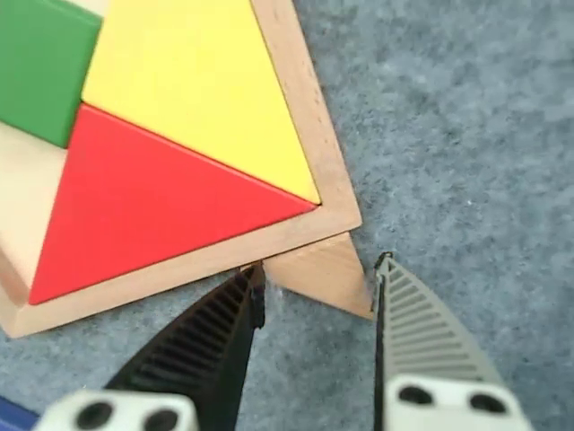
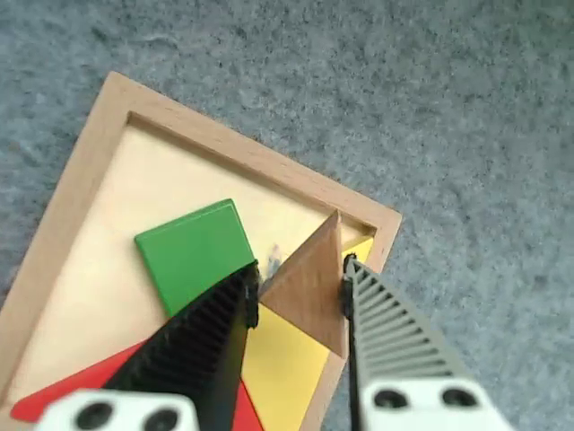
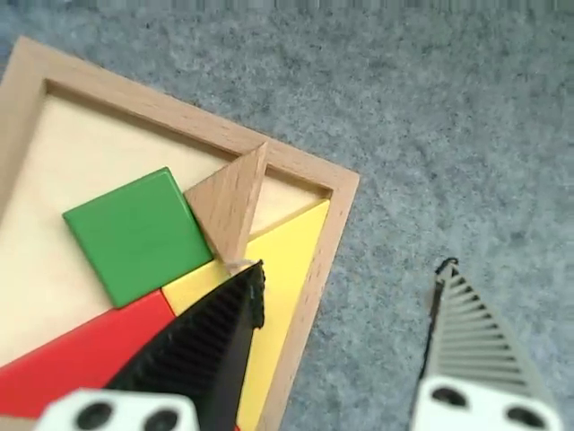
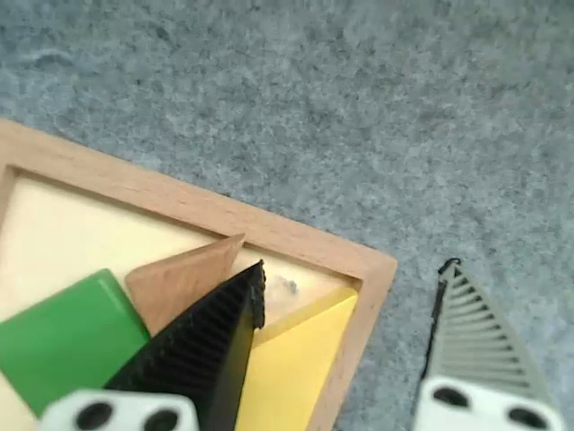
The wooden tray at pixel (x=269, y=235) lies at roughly 117 millimetres from the camera.
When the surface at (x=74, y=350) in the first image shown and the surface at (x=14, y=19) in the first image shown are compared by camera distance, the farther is the surface at (x=74, y=350) in the first image shown.
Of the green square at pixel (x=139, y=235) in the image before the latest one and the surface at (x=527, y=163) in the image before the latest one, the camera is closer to the green square at pixel (x=139, y=235) in the image before the latest one.
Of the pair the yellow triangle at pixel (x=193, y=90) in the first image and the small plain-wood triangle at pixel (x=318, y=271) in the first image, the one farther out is the small plain-wood triangle.
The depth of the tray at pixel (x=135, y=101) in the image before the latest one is 131 millimetres.
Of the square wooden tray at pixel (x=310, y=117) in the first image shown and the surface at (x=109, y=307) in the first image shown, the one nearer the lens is the square wooden tray at pixel (x=310, y=117) in the first image shown.
